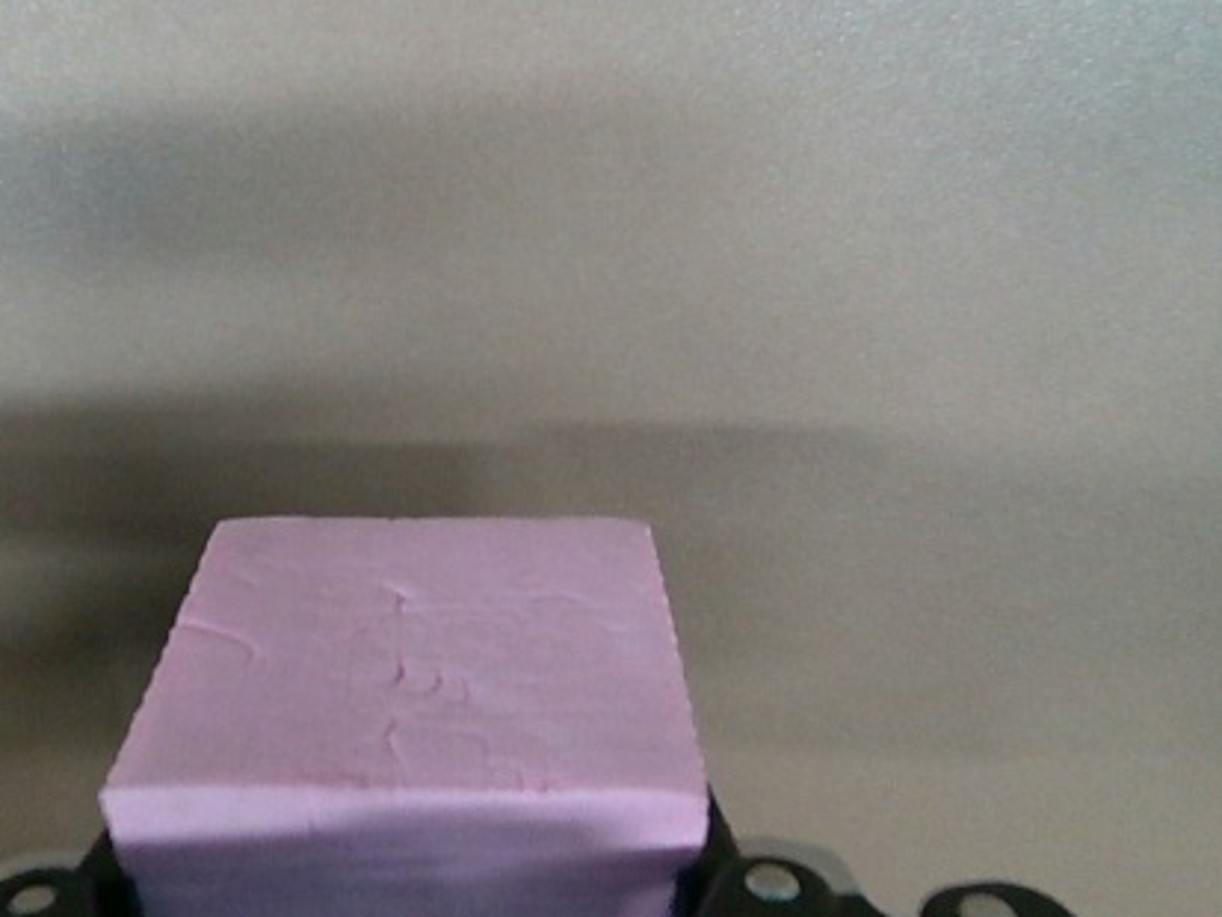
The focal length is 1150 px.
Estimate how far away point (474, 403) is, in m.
0.226
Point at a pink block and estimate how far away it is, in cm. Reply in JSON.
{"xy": [403, 797], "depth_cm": 11.4}
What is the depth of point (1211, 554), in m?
0.218
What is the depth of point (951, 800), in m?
0.237
